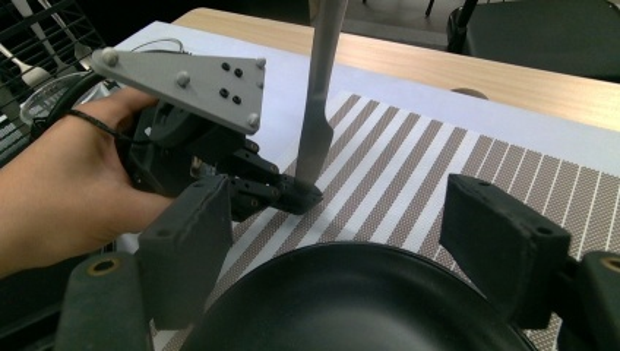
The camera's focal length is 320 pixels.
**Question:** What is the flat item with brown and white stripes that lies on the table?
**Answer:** A placemat

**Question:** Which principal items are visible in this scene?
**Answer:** Hand, grippers, grey utensil, black dish, striped mat, table, wire rack

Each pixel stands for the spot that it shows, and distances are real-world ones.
**Question:** Between point (477, 309) and point (331, 263), how far is it? Reply in plain English.
**Answer:** Around 8.9 centimeters.

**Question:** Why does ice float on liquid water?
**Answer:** Ice floats because it is less dense than liquid water.

**Question:** Between the utensil at (322, 94) and point (306, 146), how far is it? Reply in plain English.
**Answer:** It's about 4.3 centimeters.

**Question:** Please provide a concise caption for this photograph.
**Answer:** A hand operates a black and grey gripper holding a grey utensil above a striped mat, with a black dish in the foreground.

